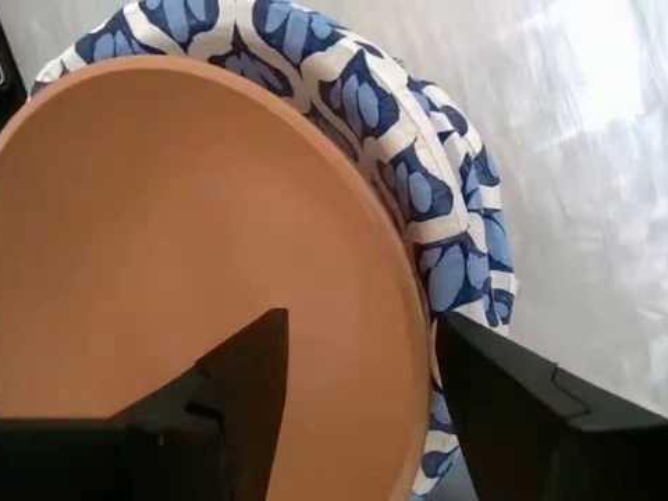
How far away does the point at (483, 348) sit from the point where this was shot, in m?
0.083 m
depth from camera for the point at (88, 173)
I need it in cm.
14.6 cm
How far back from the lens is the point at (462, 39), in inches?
7.4 in
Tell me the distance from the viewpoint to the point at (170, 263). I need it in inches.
6.6 in
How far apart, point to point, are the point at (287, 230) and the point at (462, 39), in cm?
11.2 cm
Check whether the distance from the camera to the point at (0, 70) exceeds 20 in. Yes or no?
No
